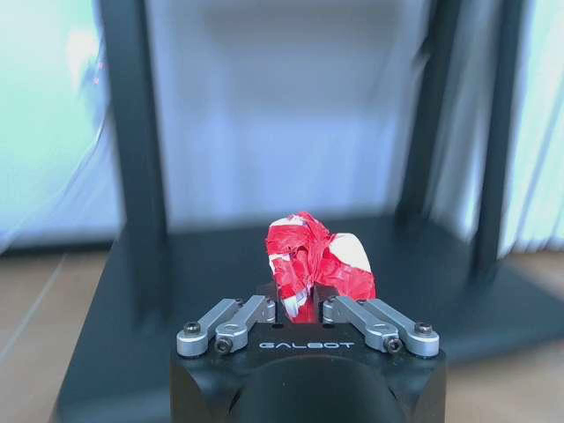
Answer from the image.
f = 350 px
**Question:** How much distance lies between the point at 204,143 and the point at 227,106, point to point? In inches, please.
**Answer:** 3.4

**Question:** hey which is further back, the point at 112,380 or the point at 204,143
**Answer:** point at 204,143

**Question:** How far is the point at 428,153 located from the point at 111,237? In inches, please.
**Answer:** 26.3

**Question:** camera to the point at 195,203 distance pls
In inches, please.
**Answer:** 28.3

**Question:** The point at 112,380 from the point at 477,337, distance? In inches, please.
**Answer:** 17.0

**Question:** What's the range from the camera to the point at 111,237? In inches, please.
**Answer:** 28.6

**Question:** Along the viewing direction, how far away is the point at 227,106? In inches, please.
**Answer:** 26.0

